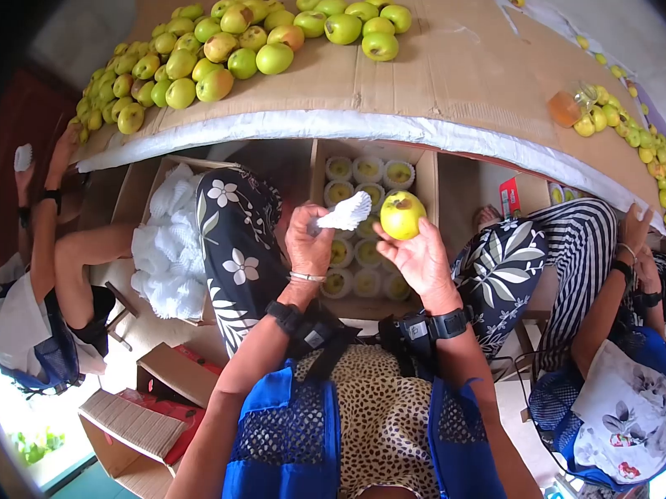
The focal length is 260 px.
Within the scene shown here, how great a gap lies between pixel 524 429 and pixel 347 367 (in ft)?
3.391

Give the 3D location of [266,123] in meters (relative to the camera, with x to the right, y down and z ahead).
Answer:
(-0.112, -0.205, 0.370)

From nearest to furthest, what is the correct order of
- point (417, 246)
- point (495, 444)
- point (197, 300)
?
1. point (495, 444)
2. point (417, 246)
3. point (197, 300)

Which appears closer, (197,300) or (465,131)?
(465,131)

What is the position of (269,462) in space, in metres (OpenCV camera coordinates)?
(-0.060, 0.182, 0.159)

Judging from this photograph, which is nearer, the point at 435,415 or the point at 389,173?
the point at 435,415

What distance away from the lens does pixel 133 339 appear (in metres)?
0.793

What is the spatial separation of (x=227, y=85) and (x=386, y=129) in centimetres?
28.0

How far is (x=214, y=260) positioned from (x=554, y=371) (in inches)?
25.95

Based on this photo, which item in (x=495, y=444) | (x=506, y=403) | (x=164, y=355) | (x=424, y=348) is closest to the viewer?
(x=495, y=444)

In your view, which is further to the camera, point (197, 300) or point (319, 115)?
point (197, 300)

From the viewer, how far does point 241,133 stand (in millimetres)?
377

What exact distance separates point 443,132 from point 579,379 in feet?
1.765

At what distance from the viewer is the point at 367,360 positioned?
12.67 inches

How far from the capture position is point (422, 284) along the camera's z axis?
0.328m

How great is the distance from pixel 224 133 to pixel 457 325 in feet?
1.531

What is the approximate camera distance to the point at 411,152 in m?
0.600

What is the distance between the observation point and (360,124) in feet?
1.174

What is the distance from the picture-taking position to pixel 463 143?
340 millimetres

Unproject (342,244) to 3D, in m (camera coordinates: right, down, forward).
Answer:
(0.023, -0.011, 0.632)

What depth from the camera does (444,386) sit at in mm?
240

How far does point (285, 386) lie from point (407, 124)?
393 mm

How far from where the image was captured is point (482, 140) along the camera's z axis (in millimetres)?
334
